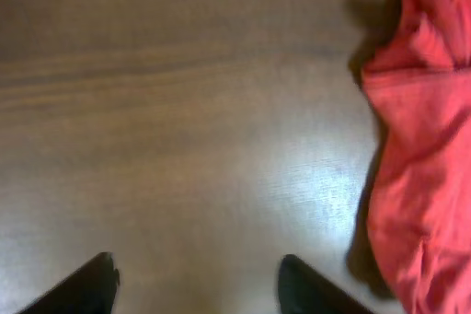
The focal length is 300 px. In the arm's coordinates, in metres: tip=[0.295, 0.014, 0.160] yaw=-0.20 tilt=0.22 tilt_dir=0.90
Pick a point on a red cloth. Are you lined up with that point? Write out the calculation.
Red cloth: pixel (426, 74)
Where the gripper would land: (176, 154)
Error right in the picture ≈ 0.182 m
Error up in the picture ≈ 0.069 m
Picture right, in the arm's axes = (cos(yaw), sin(yaw)) = (cos(-0.20), sin(-0.20)) = (0.980, -0.199)
Picture up, in the arm's axes = (-sin(yaw), cos(yaw)) = (0.199, 0.980)
Move = error right * picture right + error up * picture up = 0.182 * (0.980, -0.199) + 0.069 * (0.199, 0.980) = (0.192, 0.031) m
Target = tip + move = (0.295, 0.014) + (0.192, 0.031) = (0.487, 0.045) m
Length of the move = sqrt(0.192^2 + 0.031^2) = 0.194 m
Lined up (within 0.02 m)? 0.194 >= 0.02, so no
